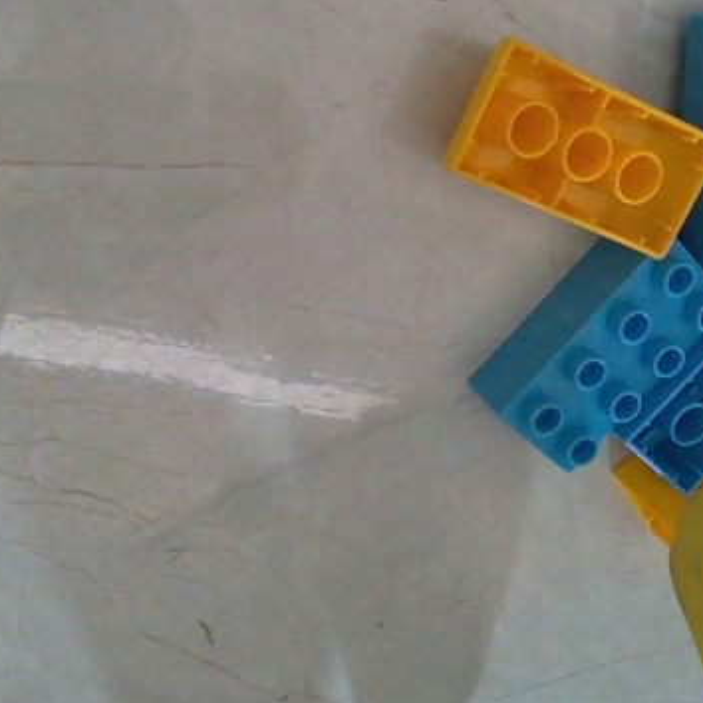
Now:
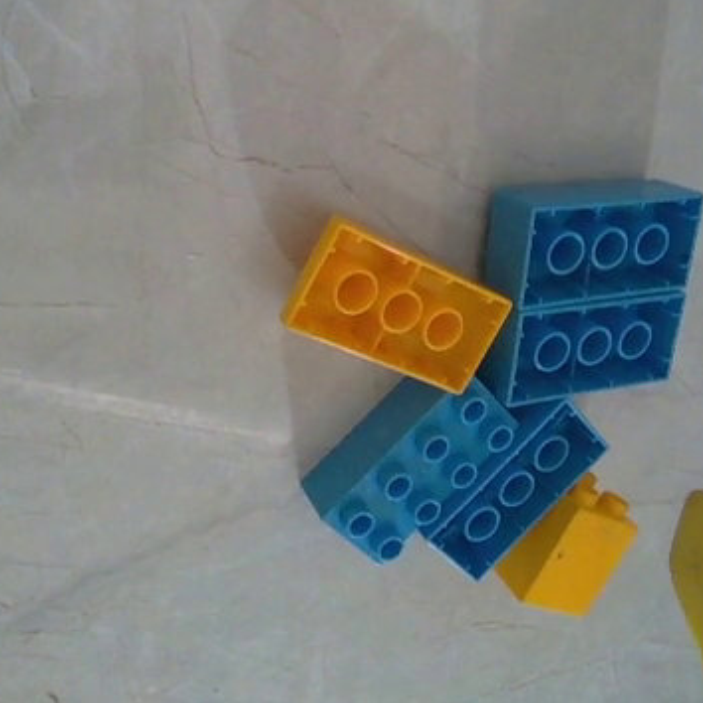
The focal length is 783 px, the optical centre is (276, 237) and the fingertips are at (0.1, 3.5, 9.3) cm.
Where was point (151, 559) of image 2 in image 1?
[304, 469]
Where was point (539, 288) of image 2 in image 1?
out of view
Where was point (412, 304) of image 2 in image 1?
[600, 146]
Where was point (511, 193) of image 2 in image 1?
out of view
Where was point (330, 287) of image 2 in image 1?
[502, 123]
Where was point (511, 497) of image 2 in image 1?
out of view
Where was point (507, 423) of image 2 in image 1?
out of view
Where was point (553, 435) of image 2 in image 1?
out of view
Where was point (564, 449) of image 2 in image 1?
out of view
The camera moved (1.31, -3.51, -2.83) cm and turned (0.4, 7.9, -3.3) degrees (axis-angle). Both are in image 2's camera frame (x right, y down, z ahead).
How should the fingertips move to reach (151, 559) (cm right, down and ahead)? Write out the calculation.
Match in image 1: (304, 469)
Lens distortion: small
Without the rotation = (304, 469) rotated by (-0.4, -7.9, 3.3) degrees = (182, 474)
Disparity in y = 474 - 559 = -85 px
Pixels from centre = 474 - 237 = 237 px
Depth = (focal length × move down - pixels from centre × move ahead) / disparity = (783 × (-3.51) - 237 × (-2.83)) / (-85) = (-2748.33 - (-670.71)) / (-85) = -2077.62 / (-85) = 24.4 cm
Right of the camera = (x - centre x) × depth / focal length = (151 - 276) × 24.4 / 783 = -3.9 cm
Down from the camera = (y - centre y) × depth / focal length = (559 - 237) × 24.4 / 783 = 10.0 cm
From the fingertips = (right, down, depth) - fingertips = (-3.9, 10.0, 24.4) - (0.1, 3.5, 9.3) = (-4.0, 6.5, 15.1) cm
Between the fingers? no
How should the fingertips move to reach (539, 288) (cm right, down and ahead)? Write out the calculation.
Match in image 1: out of view, so can't triangulate
Estimated depth ≈ 23.2 cm
Right of the camera = (x - centre x) × depth / focal length = (539 - 276) × 23.2 / 783 = 7.8 cm
Down from the camera = (y - centre y) × depth / focal length = (288 - 237) × 23.2 / 783 = 1.5 cm
From the fingertips = (right, down, depth) - fingertips = (7.8, 1.5, 23.2) - (0.1, 3.5, 9.3) = (7.7, -2.0, 13.9) cm
Between the fingers? no
